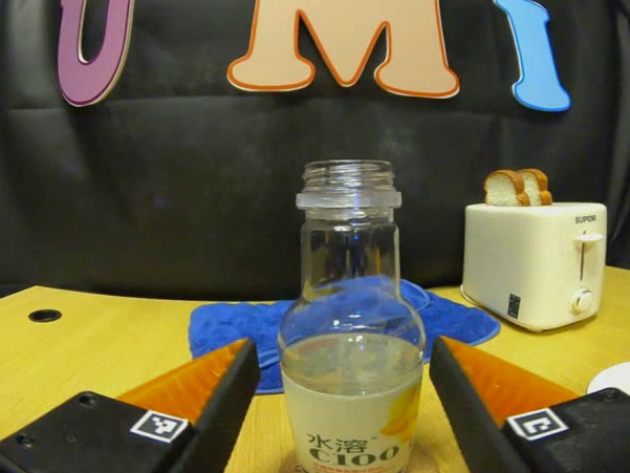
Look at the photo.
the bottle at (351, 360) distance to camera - 11.1 cm.
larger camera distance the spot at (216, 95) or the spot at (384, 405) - The spot at (216, 95).
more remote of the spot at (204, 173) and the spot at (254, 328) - The spot at (204, 173).
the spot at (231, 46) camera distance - 36.6 cm.
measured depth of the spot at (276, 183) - 42.1 cm.
